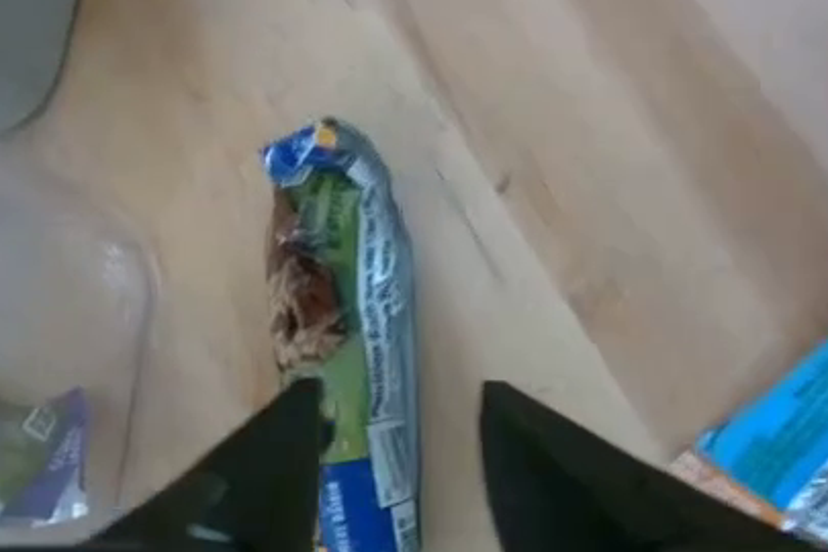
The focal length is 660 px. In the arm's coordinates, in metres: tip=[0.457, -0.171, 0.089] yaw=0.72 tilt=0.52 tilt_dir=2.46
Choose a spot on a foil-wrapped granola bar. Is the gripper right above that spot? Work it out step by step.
Foil-wrapped granola bar: at (356, 399)
Going straight down, the gripper lands at: (404, 406)
Error right in the image ≈ -0.011 m
Error up in the image ≈ 0.003 m
Image right, in the arm's axes = (cos(yaw), sin(yaw)) = (cos(0.72), sin(0.72)) = (0.752, 0.659)
Image up, in the arm's axes = (-sin(yaw), cos(yaw)) = (-0.659, 0.752)
Move = error right × image right + error up × image up = -0.011 × (0.752, 0.659) + 0.003 × (-0.659, 0.752) = (-0.010, -0.005) m
New position = tip + move = (0.457, -0.171) + (-0.010, -0.005) = (0.447, -0.176) m
Distance to move = √((-0.010)² + (-0.005)²) = 0.011 m
Lined up (within 0.02 m)? 0.011 < 0.02, so yes
